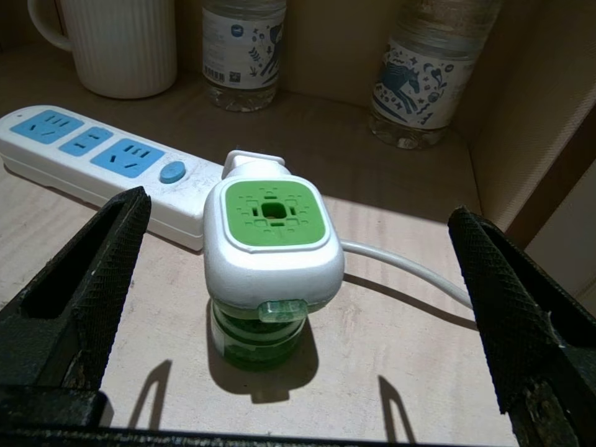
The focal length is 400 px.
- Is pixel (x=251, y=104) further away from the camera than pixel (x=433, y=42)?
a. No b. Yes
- b.
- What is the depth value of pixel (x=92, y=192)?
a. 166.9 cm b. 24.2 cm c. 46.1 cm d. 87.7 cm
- b.
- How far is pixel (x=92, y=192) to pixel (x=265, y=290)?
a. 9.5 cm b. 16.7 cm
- b.
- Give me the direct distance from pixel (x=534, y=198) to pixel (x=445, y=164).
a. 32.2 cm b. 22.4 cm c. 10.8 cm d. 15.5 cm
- c.
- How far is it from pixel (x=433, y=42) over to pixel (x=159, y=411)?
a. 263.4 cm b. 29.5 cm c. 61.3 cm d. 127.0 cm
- b.
